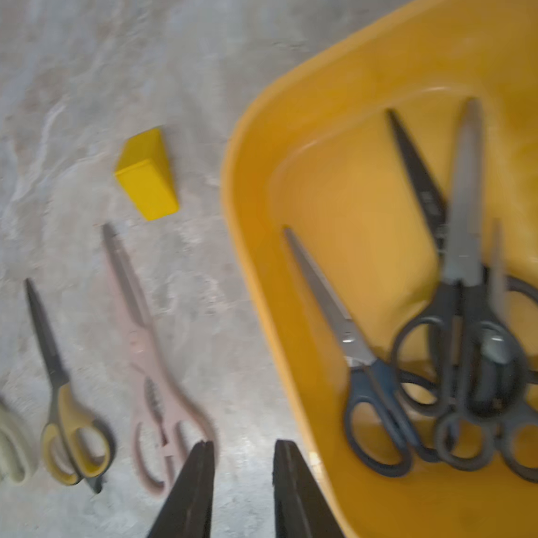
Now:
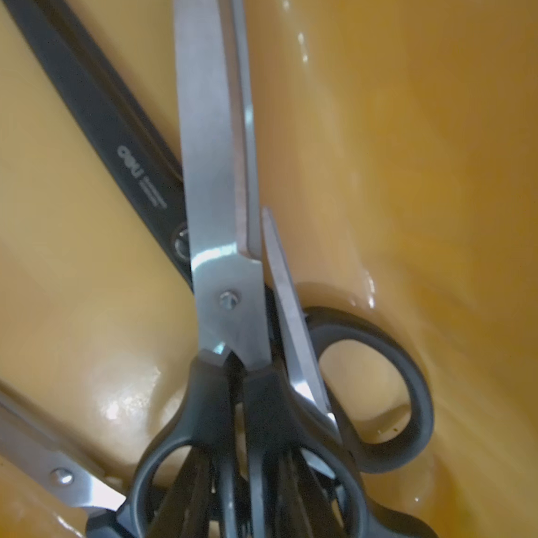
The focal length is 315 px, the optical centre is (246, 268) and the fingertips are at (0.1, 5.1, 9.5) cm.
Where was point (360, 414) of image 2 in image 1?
[529, 351]
